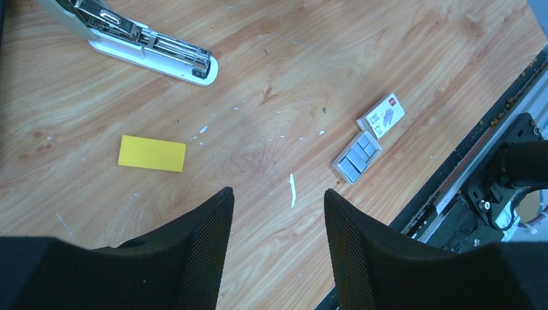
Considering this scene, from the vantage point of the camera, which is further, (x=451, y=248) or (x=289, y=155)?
(x=451, y=248)

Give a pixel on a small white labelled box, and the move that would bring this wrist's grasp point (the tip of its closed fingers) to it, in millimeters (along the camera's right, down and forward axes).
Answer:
(382, 115), offset (119, -67, 169)

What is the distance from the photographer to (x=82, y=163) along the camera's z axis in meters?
0.222

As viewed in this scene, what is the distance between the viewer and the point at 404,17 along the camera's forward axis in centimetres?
36.8

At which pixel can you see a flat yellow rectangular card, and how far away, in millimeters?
(152, 154), 231 millimeters

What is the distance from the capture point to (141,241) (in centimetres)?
7.6

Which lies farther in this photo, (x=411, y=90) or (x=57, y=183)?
(x=411, y=90)

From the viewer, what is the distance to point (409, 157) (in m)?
0.350

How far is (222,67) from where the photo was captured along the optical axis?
27.2cm

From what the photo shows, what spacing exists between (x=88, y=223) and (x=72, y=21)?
15.0 centimetres

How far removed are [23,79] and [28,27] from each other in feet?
0.137

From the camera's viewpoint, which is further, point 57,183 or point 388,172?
point 388,172

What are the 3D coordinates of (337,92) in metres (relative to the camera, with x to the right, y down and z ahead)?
(0.066, -0.075, 0.318)

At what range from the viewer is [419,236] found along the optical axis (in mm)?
346

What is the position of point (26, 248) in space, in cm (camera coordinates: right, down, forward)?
(-3.0, 1.1, 3.3)

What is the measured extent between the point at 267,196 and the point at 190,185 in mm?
74

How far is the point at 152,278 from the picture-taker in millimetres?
54

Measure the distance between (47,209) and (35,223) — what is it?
1.2 centimetres

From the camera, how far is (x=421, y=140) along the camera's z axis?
1.180 ft
